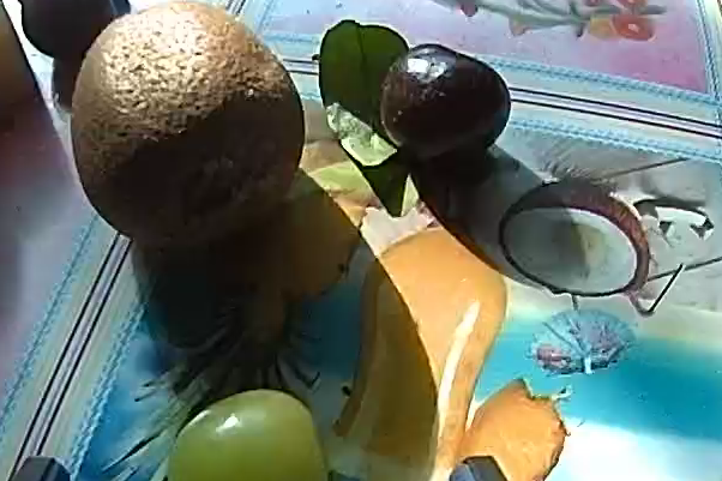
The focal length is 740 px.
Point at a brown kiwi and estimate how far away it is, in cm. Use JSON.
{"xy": [187, 115], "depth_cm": 12.8}
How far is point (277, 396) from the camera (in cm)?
11.9
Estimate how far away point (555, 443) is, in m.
0.125
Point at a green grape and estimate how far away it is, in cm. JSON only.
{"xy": [247, 462], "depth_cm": 11.1}
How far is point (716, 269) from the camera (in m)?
0.137
